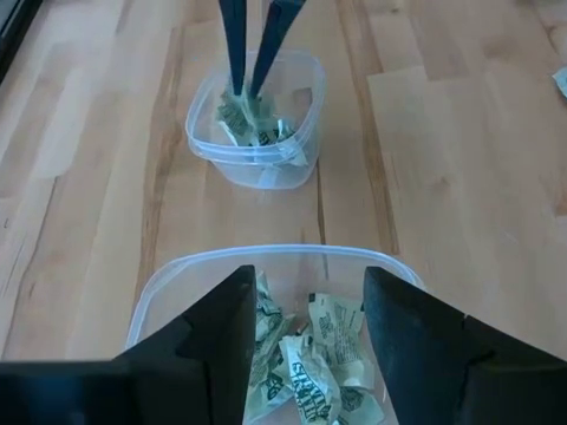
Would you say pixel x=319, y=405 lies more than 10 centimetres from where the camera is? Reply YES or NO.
YES.

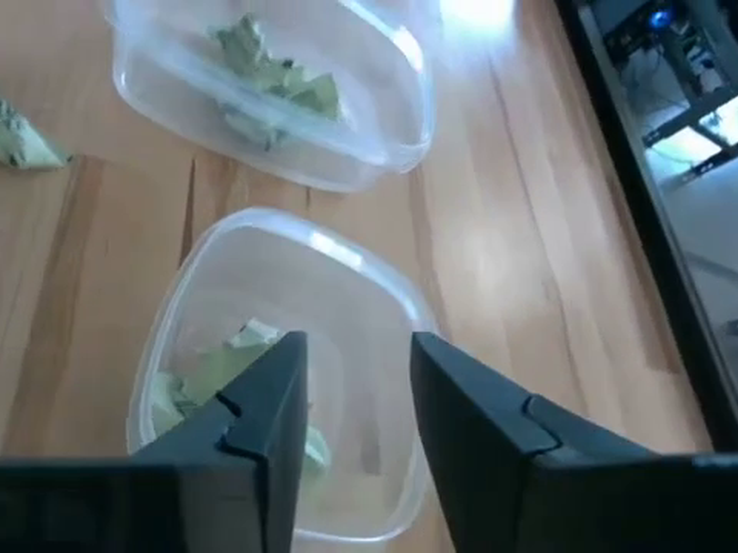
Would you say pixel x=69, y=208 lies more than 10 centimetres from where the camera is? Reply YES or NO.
YES.

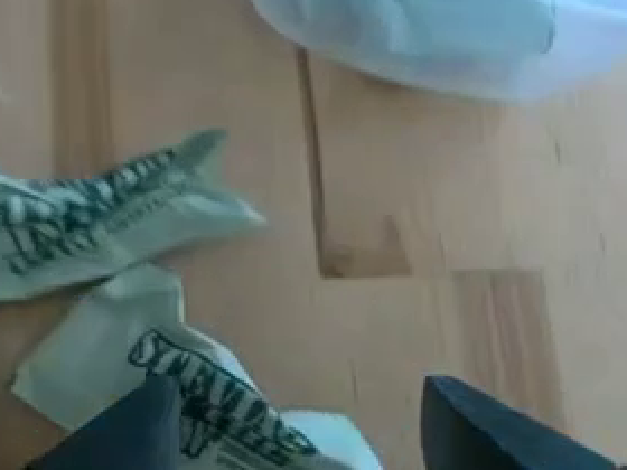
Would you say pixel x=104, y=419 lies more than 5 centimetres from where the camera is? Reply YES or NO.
YES.

